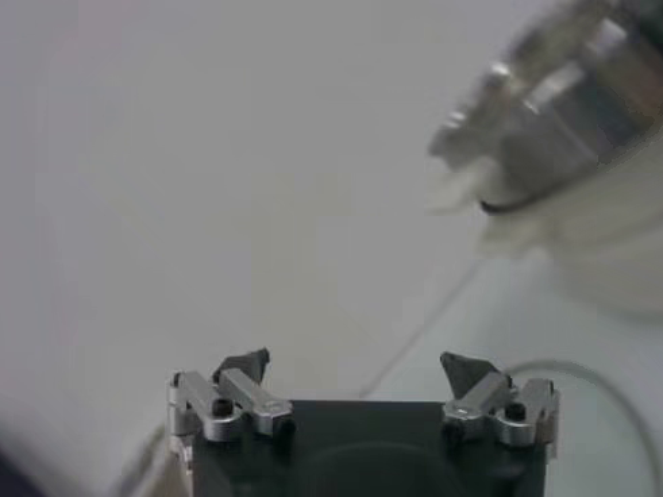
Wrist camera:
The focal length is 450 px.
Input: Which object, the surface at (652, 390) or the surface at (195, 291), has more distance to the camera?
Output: Between the surface at (652, 390) and the surface at (195, 291), the more distant from the lens is the surface at (195, 291).
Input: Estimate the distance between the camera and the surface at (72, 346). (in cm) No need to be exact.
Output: Measured from the camera, the surface at (72, 346) is 71 centimeters away.
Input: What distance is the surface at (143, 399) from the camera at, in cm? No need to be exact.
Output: From where the picture was taken, the surface at (143, 399) is about 72 centimeters away.
